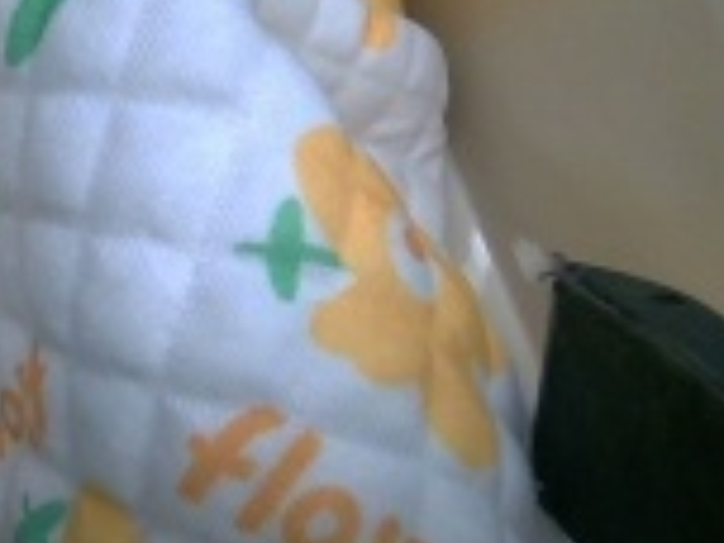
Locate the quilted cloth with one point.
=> x=130, y=254
